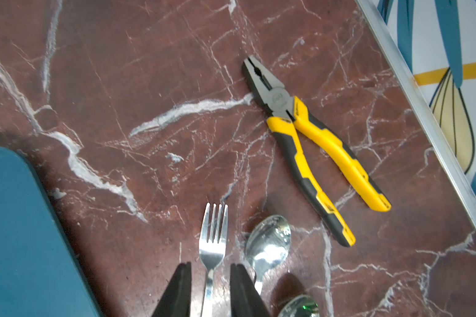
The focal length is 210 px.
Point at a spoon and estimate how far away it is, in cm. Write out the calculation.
Position in the image: (268, 243)
Endpoints: (248, 238), (282, 262)
Size in the image = √((282 − 248)² + (262 − 238)²) = 42 px
True size ≈ 3.4 cm
Distance from the camera = focal length × true size / size in the image = 210 × 3.4 / 42 = 17.0 cm
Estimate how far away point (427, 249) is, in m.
0.197
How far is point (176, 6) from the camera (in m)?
0.198
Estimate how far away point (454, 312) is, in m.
0.195
